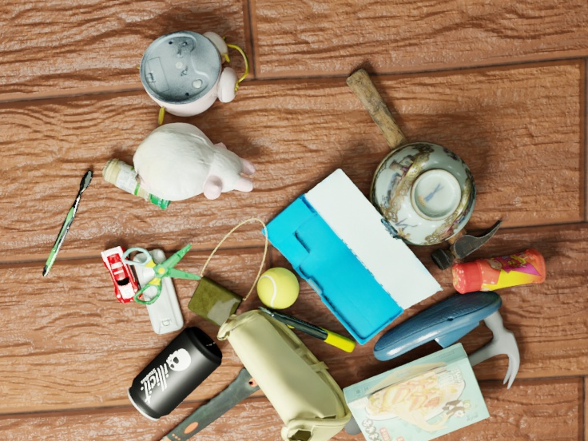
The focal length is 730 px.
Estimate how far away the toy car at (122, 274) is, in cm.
115.6
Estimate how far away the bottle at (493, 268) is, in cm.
113.0
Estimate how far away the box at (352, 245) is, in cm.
113.1
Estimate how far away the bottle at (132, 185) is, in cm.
112.3
